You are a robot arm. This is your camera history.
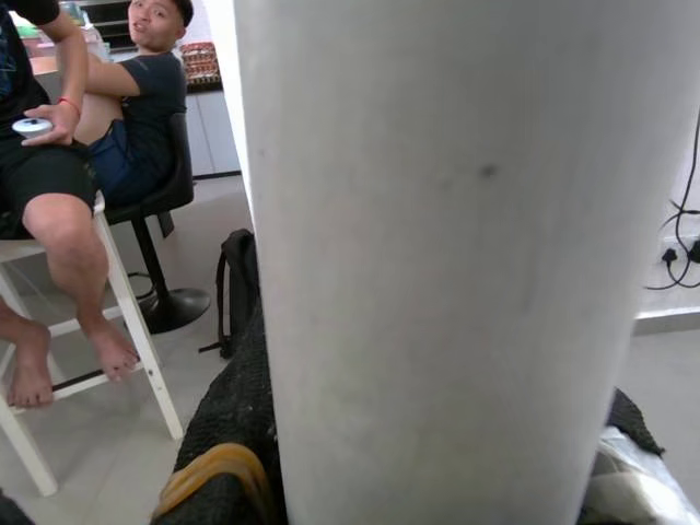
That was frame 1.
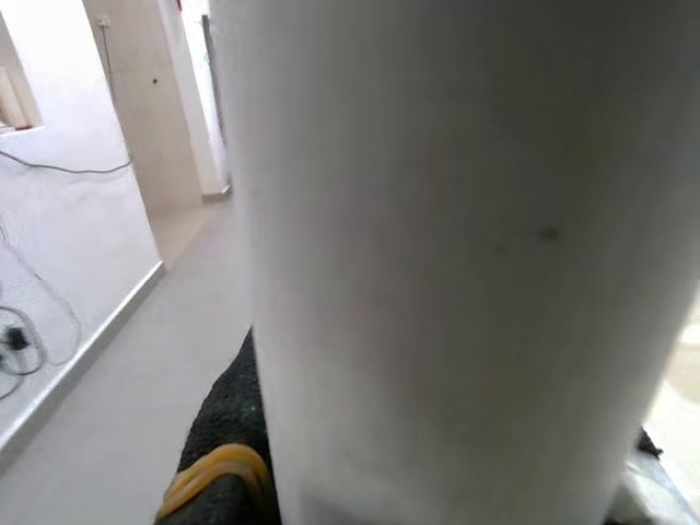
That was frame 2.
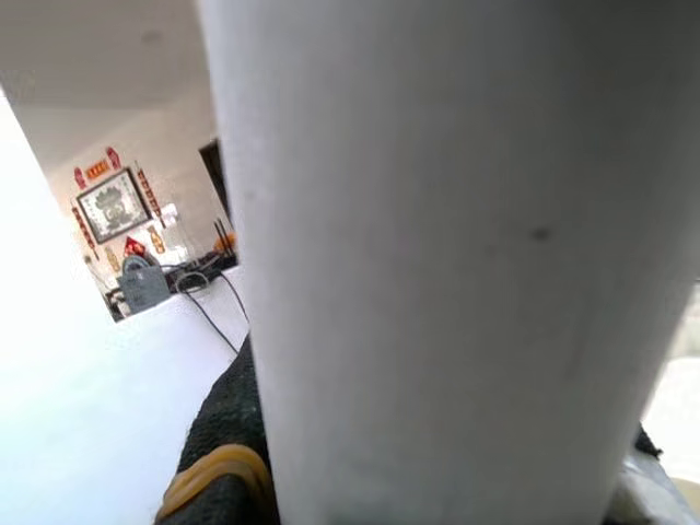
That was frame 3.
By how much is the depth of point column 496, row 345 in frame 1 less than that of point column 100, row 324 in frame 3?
84.8 centimeters
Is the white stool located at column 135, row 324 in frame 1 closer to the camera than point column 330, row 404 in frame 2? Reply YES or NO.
NO
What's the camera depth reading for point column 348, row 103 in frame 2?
about 4.7 centimeters
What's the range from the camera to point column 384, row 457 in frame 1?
about 6.3 centimeters
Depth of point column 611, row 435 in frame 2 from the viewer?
about 6.1 centimeters
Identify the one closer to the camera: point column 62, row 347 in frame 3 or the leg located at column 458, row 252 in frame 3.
the leg located at column 458, row 252 in frame 3
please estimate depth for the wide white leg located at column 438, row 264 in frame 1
about 5.3 centimeters
